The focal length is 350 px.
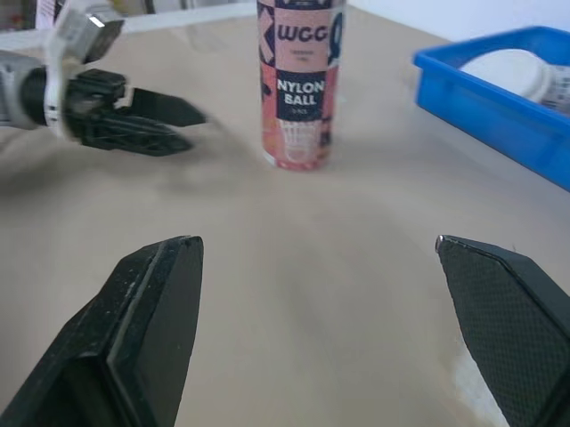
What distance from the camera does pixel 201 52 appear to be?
1.749 ft

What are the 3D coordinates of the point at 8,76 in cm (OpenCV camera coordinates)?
(-20.9, -10.3, 25.8)

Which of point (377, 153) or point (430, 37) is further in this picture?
point (430, 37)

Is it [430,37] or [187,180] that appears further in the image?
[430,37]

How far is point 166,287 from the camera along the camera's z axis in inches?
2.66

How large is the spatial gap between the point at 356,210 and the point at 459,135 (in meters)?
0.178

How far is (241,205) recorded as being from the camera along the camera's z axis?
27.5cm

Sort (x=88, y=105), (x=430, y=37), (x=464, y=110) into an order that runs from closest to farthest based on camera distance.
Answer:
(x=88, y=105)
(x=464, y=110)
(x=430, y=37)

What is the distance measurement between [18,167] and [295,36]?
0.268 metres

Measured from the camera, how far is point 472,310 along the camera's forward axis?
8.4 centimetres

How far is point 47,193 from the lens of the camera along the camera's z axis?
28.2 cm

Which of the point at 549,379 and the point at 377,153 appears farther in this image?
the point at 377,153

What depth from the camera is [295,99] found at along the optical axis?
277 mm

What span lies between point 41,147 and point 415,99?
1.359 feet

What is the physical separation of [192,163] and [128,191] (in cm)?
6.1

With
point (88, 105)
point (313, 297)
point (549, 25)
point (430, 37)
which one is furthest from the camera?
point (430, 37)

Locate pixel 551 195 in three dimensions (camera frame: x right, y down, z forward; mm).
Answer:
(228, -16, 295)

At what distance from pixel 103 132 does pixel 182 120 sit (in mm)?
82

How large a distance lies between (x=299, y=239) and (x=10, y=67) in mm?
253

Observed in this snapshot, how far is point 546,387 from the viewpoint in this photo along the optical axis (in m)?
0.060

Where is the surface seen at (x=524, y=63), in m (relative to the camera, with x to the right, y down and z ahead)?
(0.245, -0.155, 0.354)

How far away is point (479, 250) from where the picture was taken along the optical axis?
82 mm

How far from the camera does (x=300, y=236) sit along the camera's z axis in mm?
252
